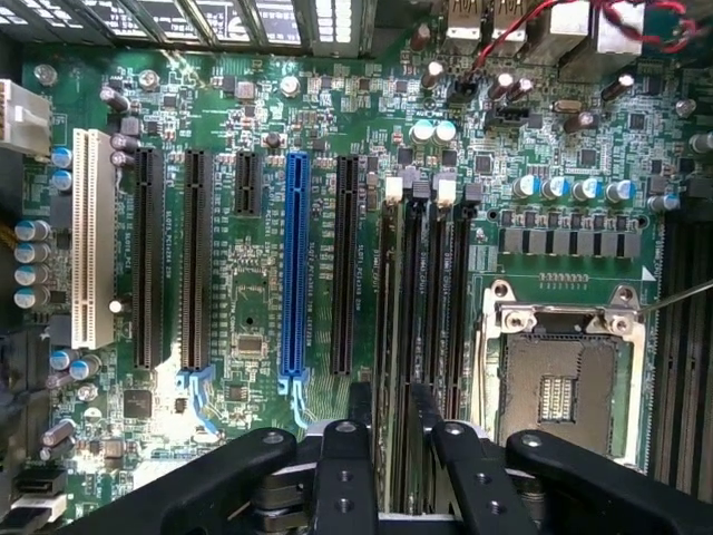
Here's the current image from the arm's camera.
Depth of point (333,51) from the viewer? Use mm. Its depth is about 176mm.
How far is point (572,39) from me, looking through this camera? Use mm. 160mm from the camera.
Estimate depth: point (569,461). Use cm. That's 9.5cm.
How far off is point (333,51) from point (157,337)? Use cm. Around 13.6cm.
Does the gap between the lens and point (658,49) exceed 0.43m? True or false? false
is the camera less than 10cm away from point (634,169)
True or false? false
